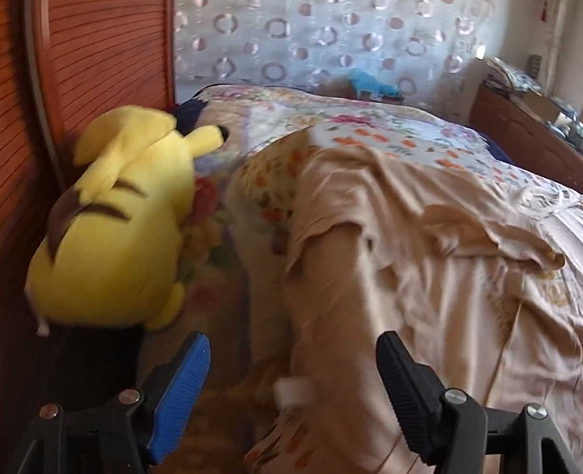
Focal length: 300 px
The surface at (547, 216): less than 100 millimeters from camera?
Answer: no
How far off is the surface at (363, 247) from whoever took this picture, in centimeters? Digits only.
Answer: 19.4
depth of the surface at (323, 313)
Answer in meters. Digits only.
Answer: 0.171
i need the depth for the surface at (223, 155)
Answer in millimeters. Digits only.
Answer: 637
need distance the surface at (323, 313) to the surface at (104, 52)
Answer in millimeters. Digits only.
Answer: 687
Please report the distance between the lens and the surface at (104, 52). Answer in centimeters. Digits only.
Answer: 47.1
